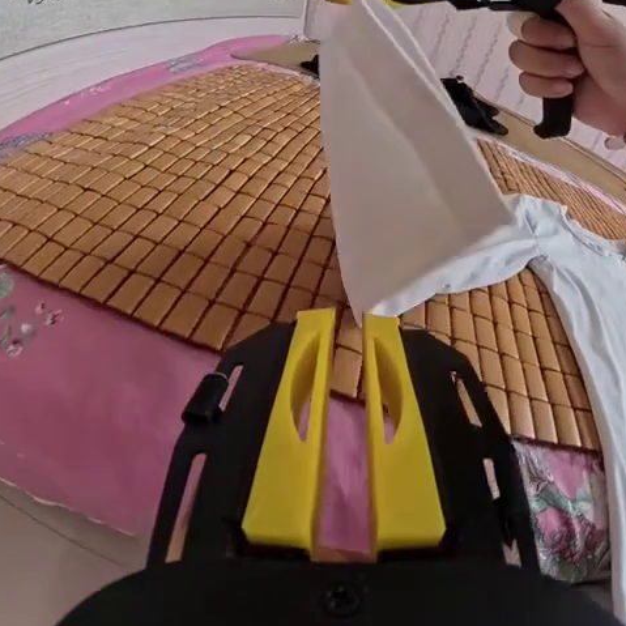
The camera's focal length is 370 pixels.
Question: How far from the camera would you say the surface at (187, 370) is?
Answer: ~9.6 in

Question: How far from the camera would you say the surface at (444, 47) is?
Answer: ~59.3 in

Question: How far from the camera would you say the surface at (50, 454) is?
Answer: ~7.4 in

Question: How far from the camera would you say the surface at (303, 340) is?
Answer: ~4.2 in

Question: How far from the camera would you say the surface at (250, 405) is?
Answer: ~3.4 in

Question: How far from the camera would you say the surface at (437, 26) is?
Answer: ~56.9 in

